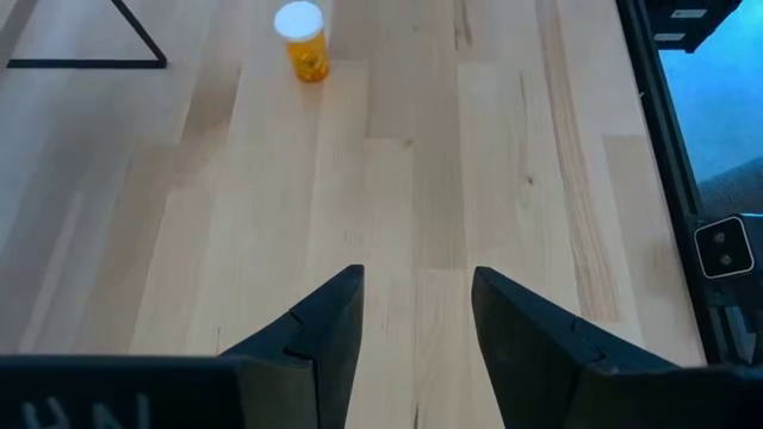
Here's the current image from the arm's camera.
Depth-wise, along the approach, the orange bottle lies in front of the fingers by 11.8 inches.
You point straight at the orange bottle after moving 3.6 inches to the left and 4.1 inches up.
